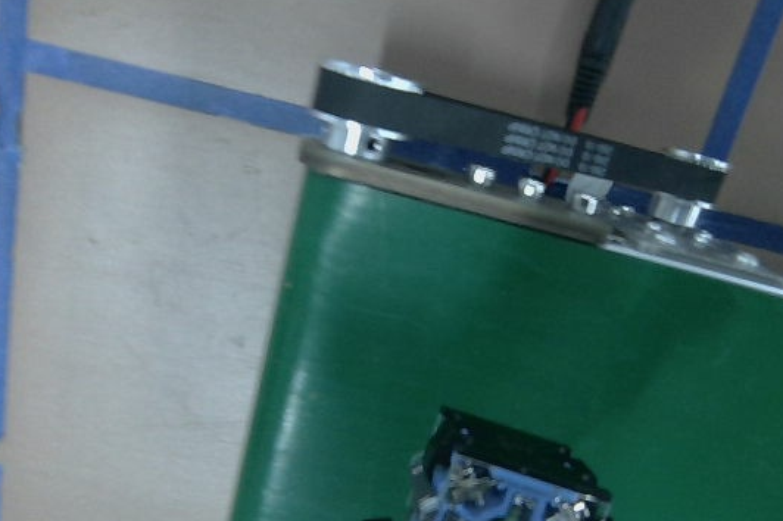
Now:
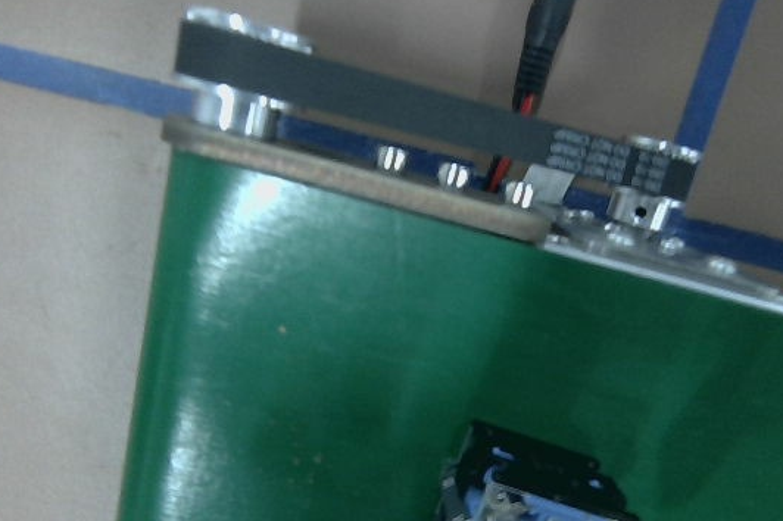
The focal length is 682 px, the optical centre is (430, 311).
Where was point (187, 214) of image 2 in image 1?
[319, 222]
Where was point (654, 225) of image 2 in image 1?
[688, 223]
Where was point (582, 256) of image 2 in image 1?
[633, 254]
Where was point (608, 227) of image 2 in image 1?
[653, 226]
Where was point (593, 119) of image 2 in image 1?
[634, 127]
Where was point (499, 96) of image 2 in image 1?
[554, 107]
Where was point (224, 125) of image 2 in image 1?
[351, 151]
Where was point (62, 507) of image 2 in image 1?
[168, 457]
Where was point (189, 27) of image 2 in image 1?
[326, 75]
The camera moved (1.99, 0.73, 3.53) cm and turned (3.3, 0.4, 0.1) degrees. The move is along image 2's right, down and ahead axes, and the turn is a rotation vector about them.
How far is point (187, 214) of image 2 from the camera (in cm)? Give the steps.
In image 1: (319, 222)
Lens distortion: small
With the camera's turn undone = (319, 222) rotated by (-3.3, -0.4, -0.1) degrees = (315, 262)
Parallax in x = 315 - 187 = 128 px
Pixels from centre = 315 - 430 = -115 px
Depth = (focal length * move right - pixels from centre * move ahead) / parallax = (682 * 1.99 - (-115) * 3.53) / 128 = (1357.18 - (-405.95)) / 128 = 1763.13 / 128 = 13.8 cm
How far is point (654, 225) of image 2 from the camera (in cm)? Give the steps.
In image 1: (688, 223)
Lens distortion: small
With the camera's turn undone = (688, 223) rotated by (-3.3, -0.4, -0.1) degrees = (681, 262)
Parallax in y = 262 - 225 = 37 px
Pixels from centre = 262 - 311 = -49 px
Depth = (focal length * move down - pixels from centre * move ahead) / parallax = (682 * 0.73 - (-49) * 3.53) / 37 = (497.86 - (-172.97)) / 37 = 670.83 / 37 = 18.1 cm
